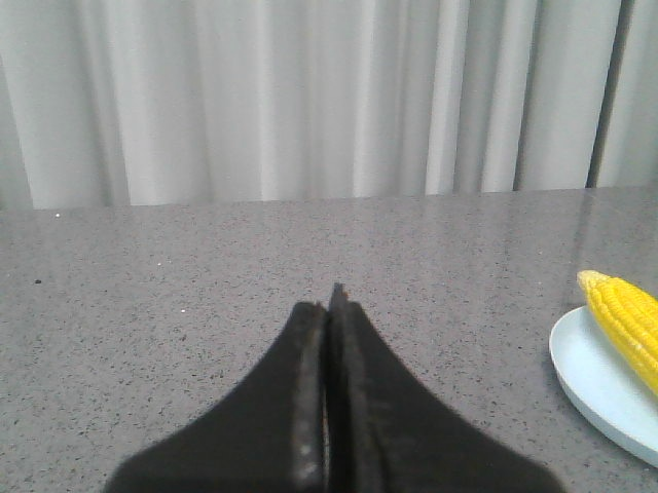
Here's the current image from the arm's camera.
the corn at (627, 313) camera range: 37.2 cm
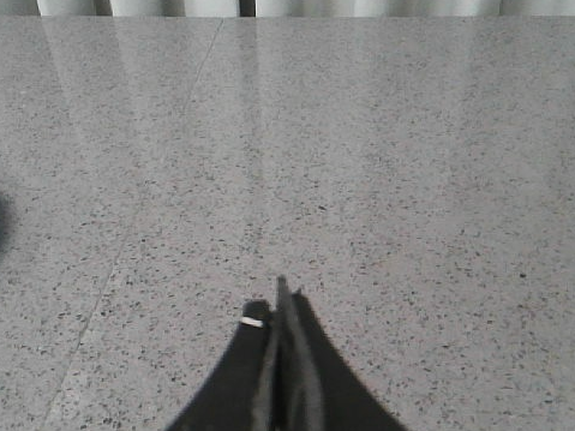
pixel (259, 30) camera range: 65.2 cm
